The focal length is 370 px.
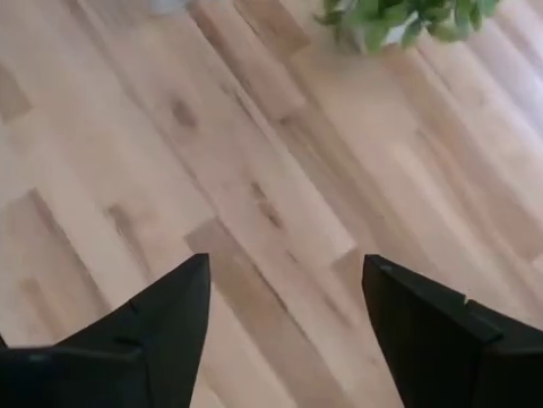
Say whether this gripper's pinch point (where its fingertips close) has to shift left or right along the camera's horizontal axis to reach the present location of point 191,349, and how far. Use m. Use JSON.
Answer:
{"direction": "left", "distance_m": 0.025}

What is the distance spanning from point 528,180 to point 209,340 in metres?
0.362

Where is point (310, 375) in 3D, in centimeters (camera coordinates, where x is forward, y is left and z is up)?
(34.3, -3.6, -16.0)

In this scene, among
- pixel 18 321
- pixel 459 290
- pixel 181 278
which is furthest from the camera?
pixel 459 290

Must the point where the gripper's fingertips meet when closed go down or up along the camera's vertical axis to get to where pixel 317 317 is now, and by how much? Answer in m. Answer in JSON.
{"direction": "down", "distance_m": 0.089}

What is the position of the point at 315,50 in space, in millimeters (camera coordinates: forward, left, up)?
(387, -45, 161)

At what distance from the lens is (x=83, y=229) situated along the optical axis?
1.116ft

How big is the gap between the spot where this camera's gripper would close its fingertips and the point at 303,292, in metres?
0.253

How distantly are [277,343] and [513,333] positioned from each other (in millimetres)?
304

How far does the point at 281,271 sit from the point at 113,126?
0.218 metres

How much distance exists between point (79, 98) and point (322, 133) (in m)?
0.247

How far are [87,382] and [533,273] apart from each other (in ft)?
1.452

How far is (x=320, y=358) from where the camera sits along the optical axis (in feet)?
1.135

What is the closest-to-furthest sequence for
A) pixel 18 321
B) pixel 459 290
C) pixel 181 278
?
pixel 181 278
pixel 18 321
pixel 459 290

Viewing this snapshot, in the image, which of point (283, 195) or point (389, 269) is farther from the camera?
point (283, 195)

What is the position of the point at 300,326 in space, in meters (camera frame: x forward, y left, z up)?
(0.348, -0.027, -0.116)

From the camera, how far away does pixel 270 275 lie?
35.2cm

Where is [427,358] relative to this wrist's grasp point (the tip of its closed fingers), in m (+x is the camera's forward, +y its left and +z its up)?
(-0.035, -0.025, -0.012)

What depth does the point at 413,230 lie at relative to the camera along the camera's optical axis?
37.1 cm

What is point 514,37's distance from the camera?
16.18 inches

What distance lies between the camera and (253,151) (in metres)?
0.367

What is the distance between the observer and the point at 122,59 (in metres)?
0.366

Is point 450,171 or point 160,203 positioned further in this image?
point 450,171

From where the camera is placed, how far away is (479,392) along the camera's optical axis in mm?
61

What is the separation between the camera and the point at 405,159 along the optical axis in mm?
380

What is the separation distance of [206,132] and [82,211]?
142 mm

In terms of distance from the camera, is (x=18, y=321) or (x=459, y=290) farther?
(x=459, y=290)
